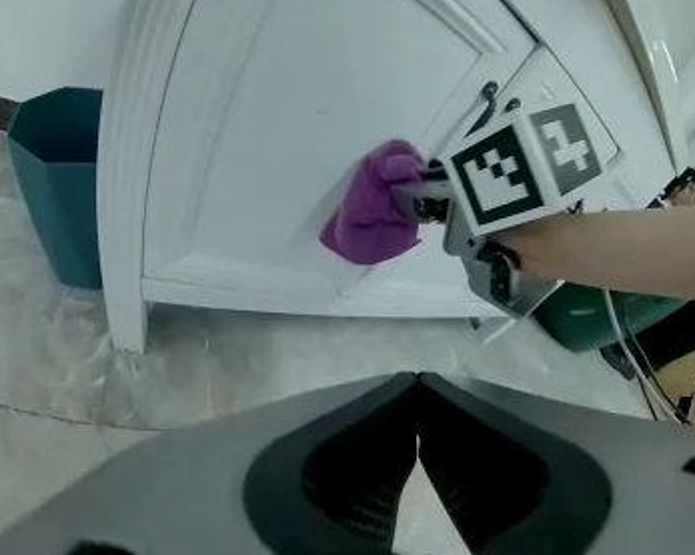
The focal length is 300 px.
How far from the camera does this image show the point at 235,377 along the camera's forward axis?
0.549 m

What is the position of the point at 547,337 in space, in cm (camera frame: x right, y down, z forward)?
(84.1, 28.9, 112.4)

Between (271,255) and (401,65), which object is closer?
(401,65)

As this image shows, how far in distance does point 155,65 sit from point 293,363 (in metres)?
0.543

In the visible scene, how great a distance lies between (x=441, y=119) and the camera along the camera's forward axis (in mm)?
270

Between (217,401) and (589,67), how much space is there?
731 mm

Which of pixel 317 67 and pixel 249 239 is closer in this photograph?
pixel 317 67

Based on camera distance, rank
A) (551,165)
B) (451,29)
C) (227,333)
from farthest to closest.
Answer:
1. (227,333)
2. (451,29)
3. (551,165)

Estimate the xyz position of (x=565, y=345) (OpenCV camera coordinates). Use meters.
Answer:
(0.936, 0.337, 1.117)

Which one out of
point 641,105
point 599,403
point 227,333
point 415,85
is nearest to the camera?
point 415,85

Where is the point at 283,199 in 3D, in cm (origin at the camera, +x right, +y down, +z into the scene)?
(-7.0, -8.1, 31.9)

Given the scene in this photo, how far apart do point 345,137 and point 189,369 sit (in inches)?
18.52

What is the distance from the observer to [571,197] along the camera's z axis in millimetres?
138

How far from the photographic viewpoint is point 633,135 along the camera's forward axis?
1.047 feet

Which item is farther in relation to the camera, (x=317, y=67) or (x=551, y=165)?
(x=317, y=67)

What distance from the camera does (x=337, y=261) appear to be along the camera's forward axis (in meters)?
0.420

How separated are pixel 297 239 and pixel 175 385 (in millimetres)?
345

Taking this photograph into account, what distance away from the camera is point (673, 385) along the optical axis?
3.620ft

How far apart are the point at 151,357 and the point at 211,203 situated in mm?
349

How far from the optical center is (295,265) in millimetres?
410

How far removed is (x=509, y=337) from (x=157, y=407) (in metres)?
1.038

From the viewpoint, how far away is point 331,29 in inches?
7.43

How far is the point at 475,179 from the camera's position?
0.173 meters
